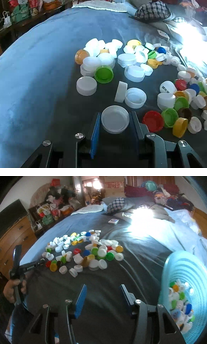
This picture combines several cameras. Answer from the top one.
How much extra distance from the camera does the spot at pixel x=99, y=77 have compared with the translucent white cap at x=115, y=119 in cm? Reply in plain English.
It's 6.0 cm deeper.

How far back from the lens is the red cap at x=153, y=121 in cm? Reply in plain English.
13.0 cm from the camera.

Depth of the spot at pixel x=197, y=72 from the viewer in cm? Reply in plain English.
Maybe 23.8 cm.

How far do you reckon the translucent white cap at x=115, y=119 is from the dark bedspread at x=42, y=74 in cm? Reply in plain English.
About 15.0 cm, straight-line.

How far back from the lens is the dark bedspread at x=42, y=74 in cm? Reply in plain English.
It's roughly 17.7 cm from the lens.

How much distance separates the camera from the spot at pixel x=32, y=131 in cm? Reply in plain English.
Around 10.9 cm.

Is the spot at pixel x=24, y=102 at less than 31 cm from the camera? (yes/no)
yes

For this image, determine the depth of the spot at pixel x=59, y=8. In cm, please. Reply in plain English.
117.1 cm from the camera.

